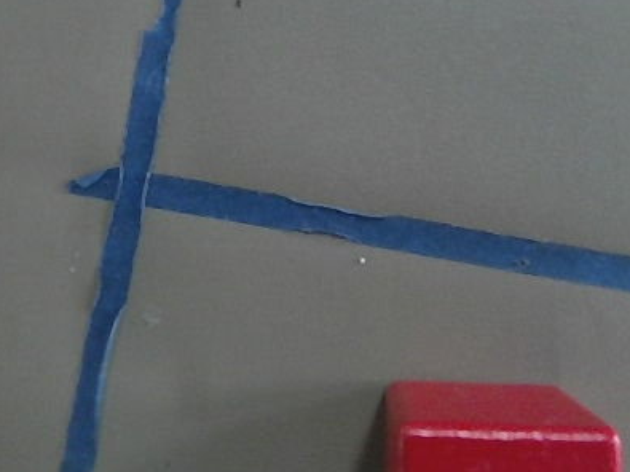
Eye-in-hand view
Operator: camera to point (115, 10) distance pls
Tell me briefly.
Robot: 215 millimetres, roughly.
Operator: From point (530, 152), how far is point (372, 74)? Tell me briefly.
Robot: roughly 50 millimetres
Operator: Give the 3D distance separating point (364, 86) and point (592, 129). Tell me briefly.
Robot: Straight line: 66 millimetres.
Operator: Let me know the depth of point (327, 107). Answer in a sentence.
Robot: Its depth is about 212 millimetres.
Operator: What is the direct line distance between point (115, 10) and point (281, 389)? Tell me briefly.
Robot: roughly 121 millimetres
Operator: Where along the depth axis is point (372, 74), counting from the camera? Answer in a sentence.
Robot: It's about 211 millimetres away.
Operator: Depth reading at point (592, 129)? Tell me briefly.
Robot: About 208 millimetres from the camera.
